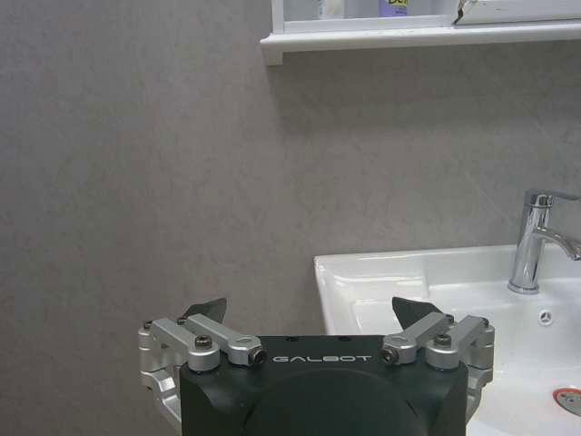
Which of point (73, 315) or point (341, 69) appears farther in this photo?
point (73, 315)

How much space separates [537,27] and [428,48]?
165 millimetres

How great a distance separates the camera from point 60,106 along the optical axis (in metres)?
0.656

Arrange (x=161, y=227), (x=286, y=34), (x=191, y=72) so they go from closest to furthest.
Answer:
(x=286, y=34)
(x=191, y=72)
(x=161, y=227)

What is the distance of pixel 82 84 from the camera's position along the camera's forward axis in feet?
2.127

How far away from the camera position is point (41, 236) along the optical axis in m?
0.707

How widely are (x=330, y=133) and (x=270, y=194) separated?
16.5 centimetres

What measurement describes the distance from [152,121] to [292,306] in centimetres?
46.0

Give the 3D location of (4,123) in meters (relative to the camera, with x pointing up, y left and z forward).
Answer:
(0.184, 0.539, 0.661)

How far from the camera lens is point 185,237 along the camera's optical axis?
714 millimetres

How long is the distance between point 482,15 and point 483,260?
0.435 m

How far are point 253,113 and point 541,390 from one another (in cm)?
69.0

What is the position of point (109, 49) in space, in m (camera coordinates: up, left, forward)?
(0.312, 0.331, 0.637)

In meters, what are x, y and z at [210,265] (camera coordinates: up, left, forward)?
(-0.088, 0.169, 0.728)

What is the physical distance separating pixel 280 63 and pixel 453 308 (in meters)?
0.536

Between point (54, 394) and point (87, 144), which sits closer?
point (87, 144)

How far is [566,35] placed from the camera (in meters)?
0.544

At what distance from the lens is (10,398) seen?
2.571ft

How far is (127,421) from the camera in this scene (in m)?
0.807

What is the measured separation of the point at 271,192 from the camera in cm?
69.7

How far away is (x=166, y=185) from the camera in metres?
0.691

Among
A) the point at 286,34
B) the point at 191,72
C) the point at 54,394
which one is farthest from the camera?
the point at 54,394
